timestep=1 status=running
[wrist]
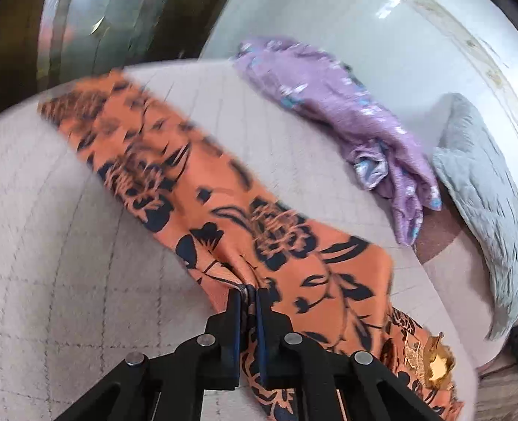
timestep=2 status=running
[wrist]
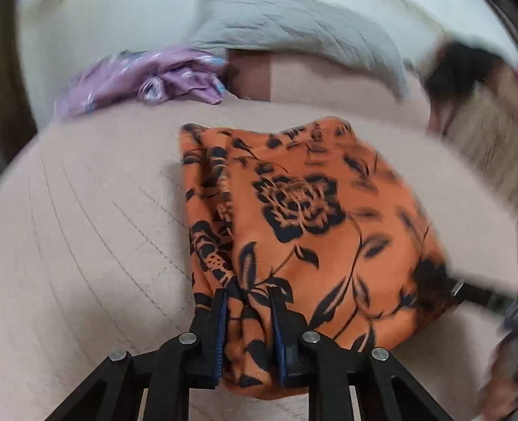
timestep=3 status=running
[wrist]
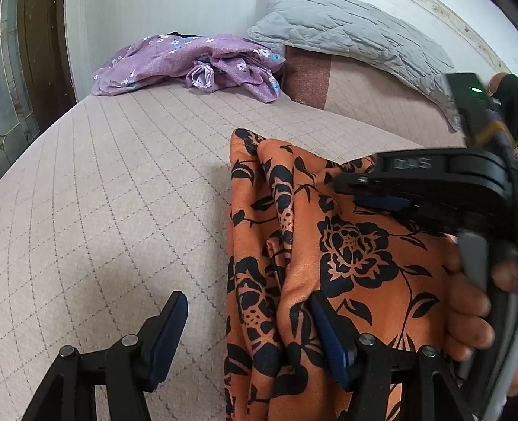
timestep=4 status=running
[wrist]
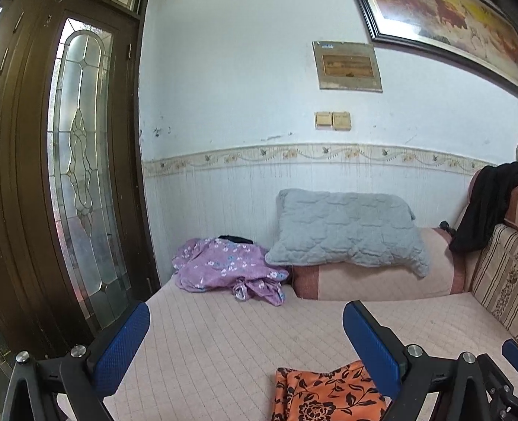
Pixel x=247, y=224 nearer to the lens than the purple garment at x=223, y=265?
no

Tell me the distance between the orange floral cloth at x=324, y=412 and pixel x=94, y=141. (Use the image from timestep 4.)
1.274 meters

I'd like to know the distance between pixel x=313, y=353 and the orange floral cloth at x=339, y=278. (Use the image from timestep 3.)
0.062 meters

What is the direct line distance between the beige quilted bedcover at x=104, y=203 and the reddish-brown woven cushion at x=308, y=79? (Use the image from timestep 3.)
0.513 meters

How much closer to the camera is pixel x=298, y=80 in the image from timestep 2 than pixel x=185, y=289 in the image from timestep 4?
0.307 meters

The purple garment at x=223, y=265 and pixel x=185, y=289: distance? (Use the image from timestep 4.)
0.188 meters

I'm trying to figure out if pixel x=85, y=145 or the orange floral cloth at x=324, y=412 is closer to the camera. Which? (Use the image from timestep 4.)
the orange floral cloth at x=324, y=412

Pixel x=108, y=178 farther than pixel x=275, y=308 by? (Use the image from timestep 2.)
0.151 meters

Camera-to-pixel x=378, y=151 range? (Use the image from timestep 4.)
0.973 meters

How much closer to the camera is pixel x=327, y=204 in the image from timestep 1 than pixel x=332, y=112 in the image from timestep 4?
0.688 meters

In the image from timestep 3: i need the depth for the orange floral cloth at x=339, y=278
0.132 meters

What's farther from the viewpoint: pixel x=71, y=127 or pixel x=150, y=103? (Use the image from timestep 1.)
pixel x=150, y=103

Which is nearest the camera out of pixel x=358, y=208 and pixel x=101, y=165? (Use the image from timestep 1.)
pixel x=101, y=165

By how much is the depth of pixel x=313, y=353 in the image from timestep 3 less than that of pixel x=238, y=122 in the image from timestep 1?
0.223 meters

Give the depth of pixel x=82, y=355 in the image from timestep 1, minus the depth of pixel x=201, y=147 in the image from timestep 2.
-0.116 meters

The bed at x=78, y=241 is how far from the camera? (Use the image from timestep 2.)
0.172 meters

